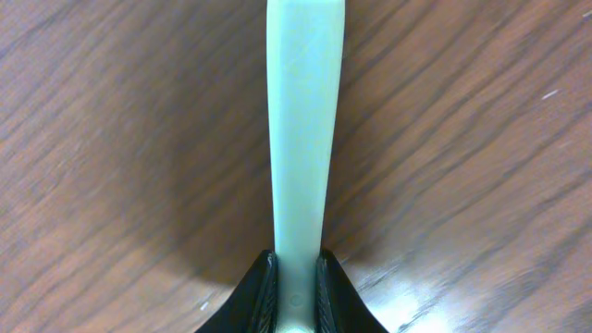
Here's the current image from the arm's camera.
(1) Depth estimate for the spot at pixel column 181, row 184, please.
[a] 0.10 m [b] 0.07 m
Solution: [a] 0.10 m
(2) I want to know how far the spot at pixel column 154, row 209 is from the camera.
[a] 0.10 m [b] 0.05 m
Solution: [a] 0.10 m
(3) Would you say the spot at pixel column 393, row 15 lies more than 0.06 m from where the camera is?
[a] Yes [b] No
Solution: [a] Yes
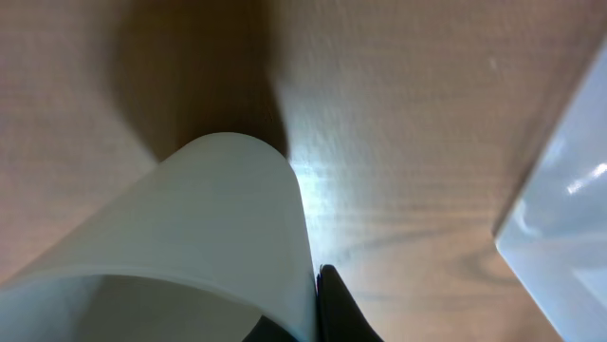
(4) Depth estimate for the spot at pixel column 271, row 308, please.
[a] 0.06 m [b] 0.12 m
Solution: [a] 0.06 m
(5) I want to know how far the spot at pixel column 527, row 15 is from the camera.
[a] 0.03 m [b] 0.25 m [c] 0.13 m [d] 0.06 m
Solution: [c] 0.13 m
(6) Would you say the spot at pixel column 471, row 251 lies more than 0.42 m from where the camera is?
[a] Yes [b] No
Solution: [b] No
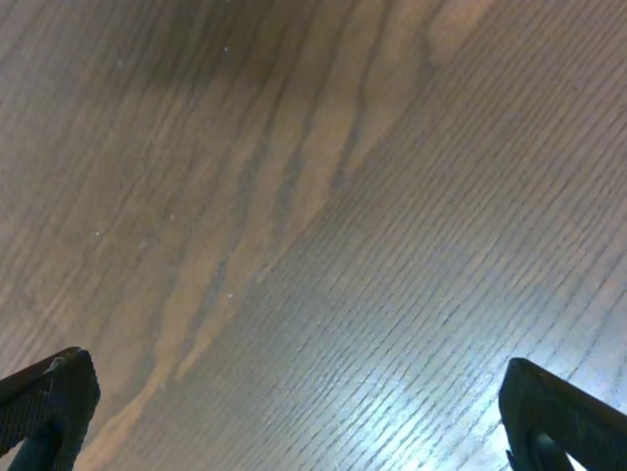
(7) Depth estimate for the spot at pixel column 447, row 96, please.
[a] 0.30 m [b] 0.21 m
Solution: [b] 0.21 m
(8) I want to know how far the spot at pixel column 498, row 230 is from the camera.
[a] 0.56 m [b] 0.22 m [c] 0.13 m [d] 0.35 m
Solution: [b] 0.22 m
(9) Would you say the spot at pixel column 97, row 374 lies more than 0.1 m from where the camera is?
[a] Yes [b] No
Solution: [a] Yes
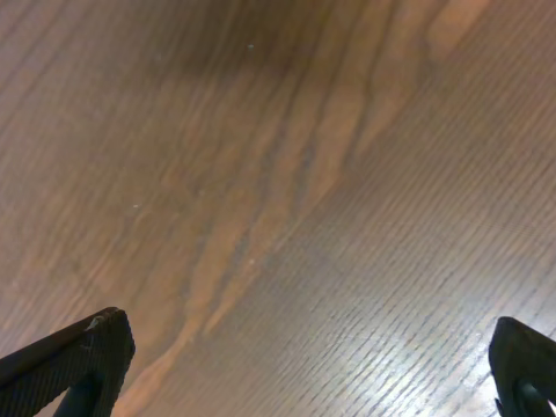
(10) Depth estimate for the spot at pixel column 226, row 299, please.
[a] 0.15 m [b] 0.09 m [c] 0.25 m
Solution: [c] 0.25 m
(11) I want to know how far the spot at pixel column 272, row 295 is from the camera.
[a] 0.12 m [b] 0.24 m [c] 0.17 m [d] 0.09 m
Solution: [b] 0.24 m
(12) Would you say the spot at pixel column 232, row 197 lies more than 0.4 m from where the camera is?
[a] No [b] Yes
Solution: [a] No
